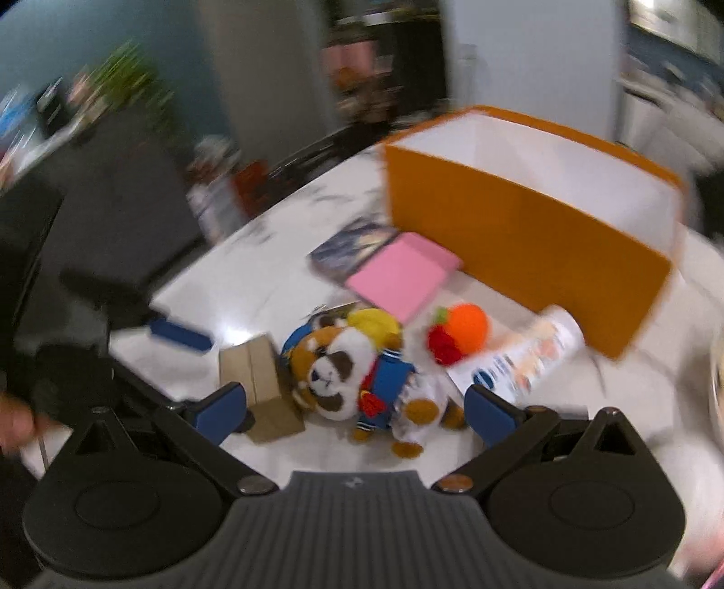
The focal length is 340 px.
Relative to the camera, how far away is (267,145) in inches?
87.81

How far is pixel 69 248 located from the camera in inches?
46.14

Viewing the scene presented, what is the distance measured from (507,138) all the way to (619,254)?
0.834 ft

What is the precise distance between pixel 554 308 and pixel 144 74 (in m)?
1.908

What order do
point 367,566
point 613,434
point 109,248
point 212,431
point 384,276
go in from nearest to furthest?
point 367,566
point 613,434
point 212,431
point 384,276
point 109,248

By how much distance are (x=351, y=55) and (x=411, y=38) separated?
24.63 inches

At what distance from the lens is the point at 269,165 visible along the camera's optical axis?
2.309 meters

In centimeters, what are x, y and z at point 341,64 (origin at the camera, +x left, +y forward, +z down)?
(16.9, 243.6, -198.6)

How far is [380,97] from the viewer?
2.500 m

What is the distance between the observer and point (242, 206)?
6.195 feet

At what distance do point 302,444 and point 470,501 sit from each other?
216 mm

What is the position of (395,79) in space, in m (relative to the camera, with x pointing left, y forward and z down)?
(-0.297, 2.507, -1.861)

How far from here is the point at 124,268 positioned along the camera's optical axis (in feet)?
4.760

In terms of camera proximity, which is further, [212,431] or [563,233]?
[563,233]

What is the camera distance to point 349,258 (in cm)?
35.1

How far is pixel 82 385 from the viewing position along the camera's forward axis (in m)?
0.119

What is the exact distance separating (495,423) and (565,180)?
380mm

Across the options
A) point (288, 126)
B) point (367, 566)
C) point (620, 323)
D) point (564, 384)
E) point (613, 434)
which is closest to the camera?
point (367, 566)

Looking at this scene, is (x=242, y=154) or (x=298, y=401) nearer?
(x=298, y=401)

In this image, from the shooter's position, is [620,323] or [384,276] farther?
[384,276]

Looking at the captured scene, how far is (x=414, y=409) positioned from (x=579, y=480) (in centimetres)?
16.3

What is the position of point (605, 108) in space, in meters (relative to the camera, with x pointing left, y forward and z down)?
(-1.239, 1.193, -0.955)

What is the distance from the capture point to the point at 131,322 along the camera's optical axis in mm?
203
